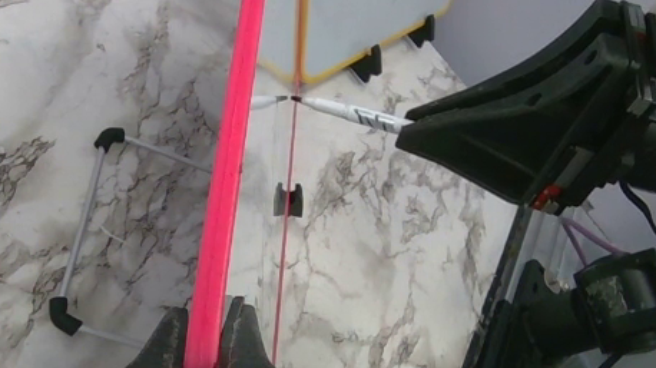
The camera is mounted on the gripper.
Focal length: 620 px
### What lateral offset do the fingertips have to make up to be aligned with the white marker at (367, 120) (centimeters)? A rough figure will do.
Right 9 centimeters.

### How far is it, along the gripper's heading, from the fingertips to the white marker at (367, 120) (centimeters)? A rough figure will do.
About 22 centimeters.

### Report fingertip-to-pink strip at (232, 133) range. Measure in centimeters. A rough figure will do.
About 4 centimeters.

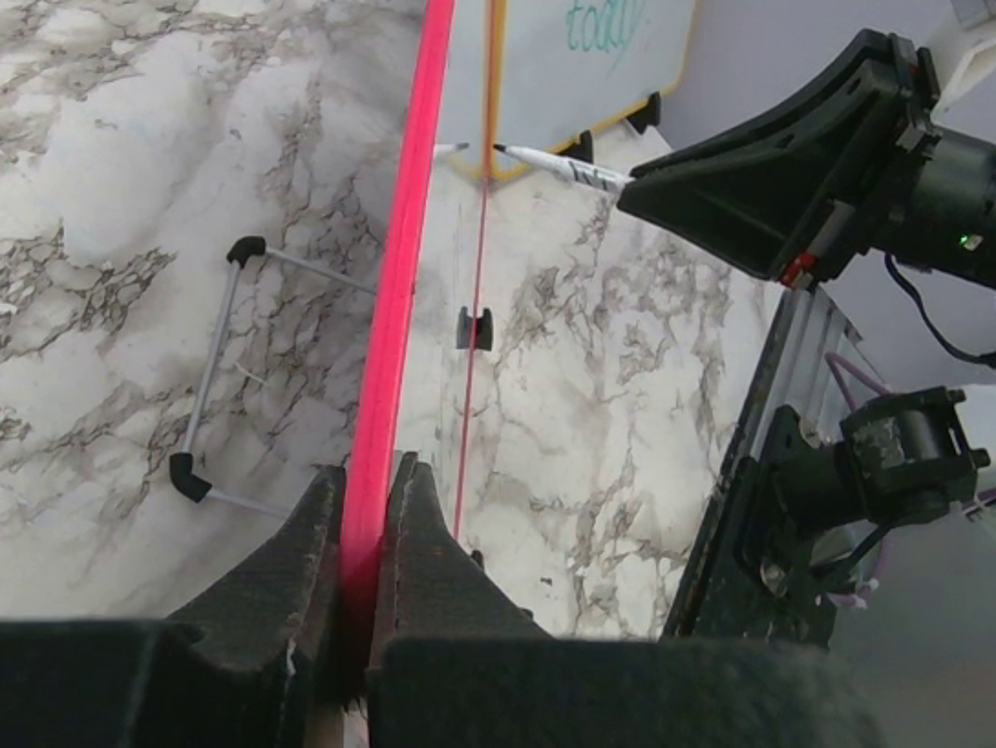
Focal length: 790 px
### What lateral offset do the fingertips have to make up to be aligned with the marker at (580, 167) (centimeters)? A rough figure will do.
Right 10 centimeters.

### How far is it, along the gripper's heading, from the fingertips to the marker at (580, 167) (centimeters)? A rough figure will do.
About 25 centimeters.

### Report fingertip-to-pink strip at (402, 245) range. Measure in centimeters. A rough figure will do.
About 5 centimeters.

